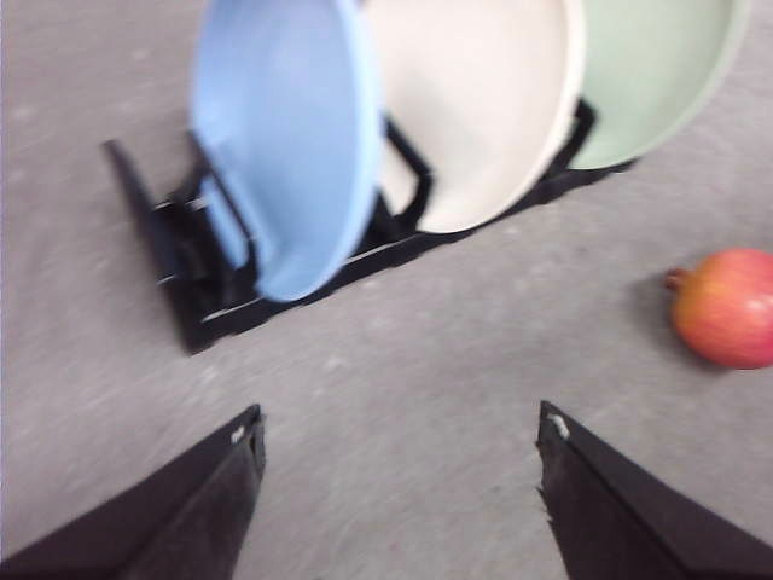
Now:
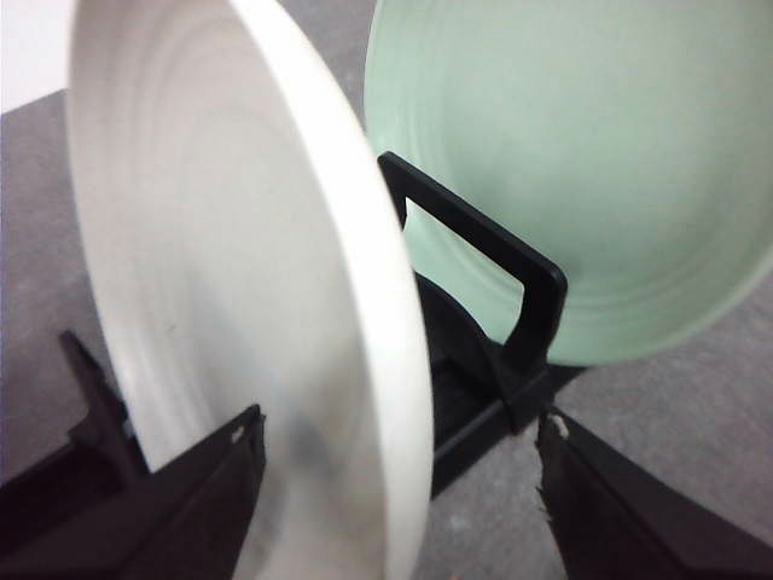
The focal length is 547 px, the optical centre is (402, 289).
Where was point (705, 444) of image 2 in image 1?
[632, 226]
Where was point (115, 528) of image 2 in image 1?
on the gripper
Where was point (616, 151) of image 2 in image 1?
[628, 66]
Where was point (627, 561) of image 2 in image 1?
on the gripper
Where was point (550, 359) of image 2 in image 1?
[570, 166]
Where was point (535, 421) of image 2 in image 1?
[552, 202]
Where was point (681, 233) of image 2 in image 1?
[649, 109]
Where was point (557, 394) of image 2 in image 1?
[565, 194]
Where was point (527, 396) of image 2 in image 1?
[554, 183]
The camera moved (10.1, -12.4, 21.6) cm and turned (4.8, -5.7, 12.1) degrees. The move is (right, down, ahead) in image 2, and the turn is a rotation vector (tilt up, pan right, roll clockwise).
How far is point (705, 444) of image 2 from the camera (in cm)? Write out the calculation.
In image 1: (632, 226)
Lens distortion: small
With the camera's turn undone = (632, 226) rotated by (-4.8, 5.7, -12.1) degrees = (681, 216)
Parallax in y = 216 - 444 = -228 px
Pixels from centre = 216 - 289 = -73 px
Depth = (focal length · move down - pixels from centre · move ahead) / parallax = (547 · (-12.4) - (-73) · 21.6) / (-228) = (-6782.8 - (-1576.8)) / (-228) = -5206 / (-228) = 22.8 cm
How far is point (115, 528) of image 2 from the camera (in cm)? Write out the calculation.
In image 1: it moves with the camera, so can't triangulate
Depth ≈ 7.8 cm
